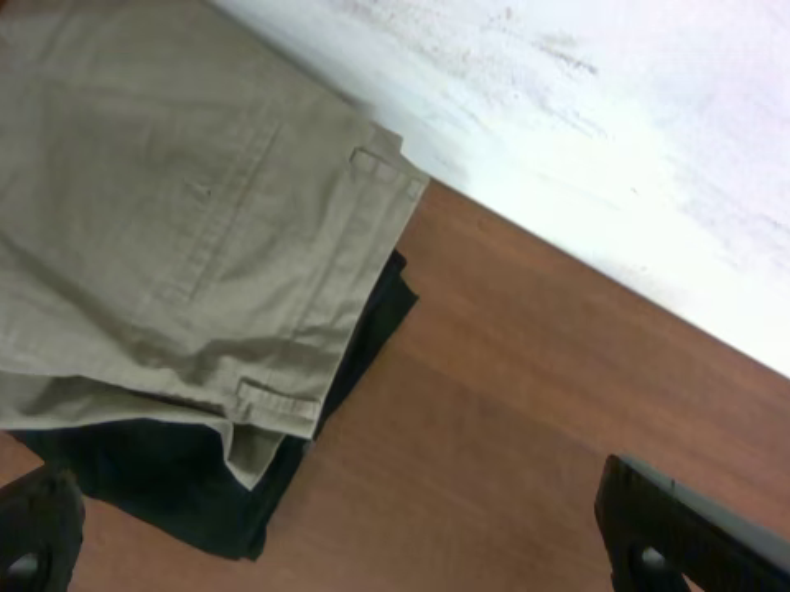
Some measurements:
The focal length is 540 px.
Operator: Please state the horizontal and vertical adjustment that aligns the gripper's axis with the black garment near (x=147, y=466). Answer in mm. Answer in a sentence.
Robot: It's 123 millimeters left and 169 millimeters down in the gripper's frame.
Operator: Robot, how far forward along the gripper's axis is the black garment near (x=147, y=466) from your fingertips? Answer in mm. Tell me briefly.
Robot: 182 millimeters.
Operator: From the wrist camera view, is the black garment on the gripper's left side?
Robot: Yes
